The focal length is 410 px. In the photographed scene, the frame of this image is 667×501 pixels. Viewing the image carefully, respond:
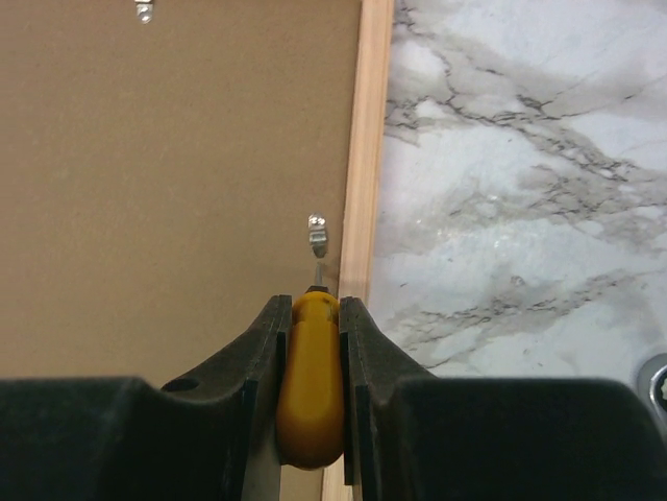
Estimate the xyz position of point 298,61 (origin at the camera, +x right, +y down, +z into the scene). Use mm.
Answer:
(-19, -98, 209)

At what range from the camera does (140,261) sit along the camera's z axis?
22.0 centimetres

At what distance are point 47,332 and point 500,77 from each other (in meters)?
0.282

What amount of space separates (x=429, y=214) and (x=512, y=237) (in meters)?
0.045

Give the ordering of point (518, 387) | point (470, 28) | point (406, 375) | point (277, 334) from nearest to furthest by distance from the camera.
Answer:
point (518, 387)
point (406, 375)
point (277, 334)
point (470, 28)

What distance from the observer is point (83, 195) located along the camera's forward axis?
8.64 inches

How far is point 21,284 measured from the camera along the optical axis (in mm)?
225

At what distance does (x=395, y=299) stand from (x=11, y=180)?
0.720ft

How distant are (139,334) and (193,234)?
63 mm

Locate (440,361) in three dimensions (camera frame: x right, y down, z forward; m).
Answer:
(0.057, 0.060, 0.224)

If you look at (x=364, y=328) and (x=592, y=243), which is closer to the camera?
(x=364, y=328)

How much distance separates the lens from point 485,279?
219mm

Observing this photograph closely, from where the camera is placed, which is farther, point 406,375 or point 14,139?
point 14,139

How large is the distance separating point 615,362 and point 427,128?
161 millimetres

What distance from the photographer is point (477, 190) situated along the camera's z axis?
21.5 centimetres

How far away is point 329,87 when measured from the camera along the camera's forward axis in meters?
0.208

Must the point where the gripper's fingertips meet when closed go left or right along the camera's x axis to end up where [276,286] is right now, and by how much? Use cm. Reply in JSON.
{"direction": "left", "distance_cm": 2.5}

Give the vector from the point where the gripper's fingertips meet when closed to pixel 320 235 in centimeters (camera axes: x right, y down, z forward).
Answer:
(-0.2, -2.9, 6.4)

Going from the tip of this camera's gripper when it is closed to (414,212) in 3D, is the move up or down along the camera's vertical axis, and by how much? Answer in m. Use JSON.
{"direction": "up", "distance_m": 0.041}

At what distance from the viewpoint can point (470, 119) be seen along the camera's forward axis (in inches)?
8.39

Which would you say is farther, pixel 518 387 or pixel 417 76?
pixel 417 76

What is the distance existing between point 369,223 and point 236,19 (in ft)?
0.413

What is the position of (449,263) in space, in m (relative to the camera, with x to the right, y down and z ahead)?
(0.061, 0.006, 0.219)

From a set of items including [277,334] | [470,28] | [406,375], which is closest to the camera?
[406,375]

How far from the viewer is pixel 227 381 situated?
0.241ft

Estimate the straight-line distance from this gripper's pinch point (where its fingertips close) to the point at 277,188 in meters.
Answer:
0.087

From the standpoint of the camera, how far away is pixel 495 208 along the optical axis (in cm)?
21.6
